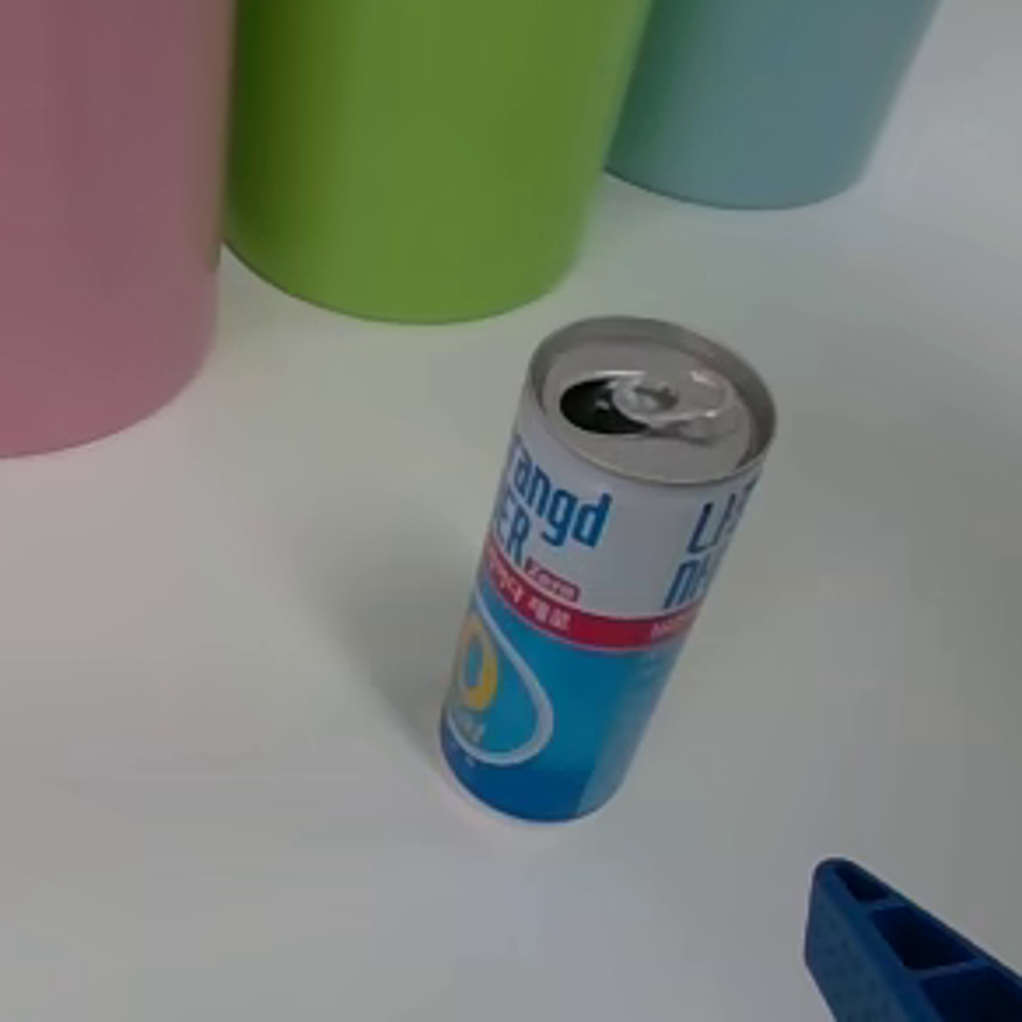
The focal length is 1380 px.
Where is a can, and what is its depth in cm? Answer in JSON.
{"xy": [628, 474], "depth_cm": 27.4}
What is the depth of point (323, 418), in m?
0.467
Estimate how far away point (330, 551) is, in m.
0.424
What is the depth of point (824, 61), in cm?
52.4
